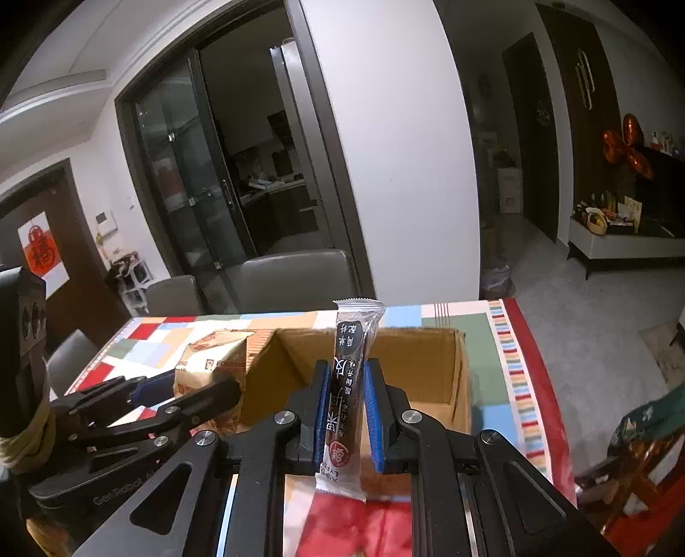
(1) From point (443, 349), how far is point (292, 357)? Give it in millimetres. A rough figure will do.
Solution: 201
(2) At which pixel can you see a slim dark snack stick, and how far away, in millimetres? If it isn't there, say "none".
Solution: (348, 385), 112mm
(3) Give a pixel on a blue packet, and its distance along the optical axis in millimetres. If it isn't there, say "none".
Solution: none
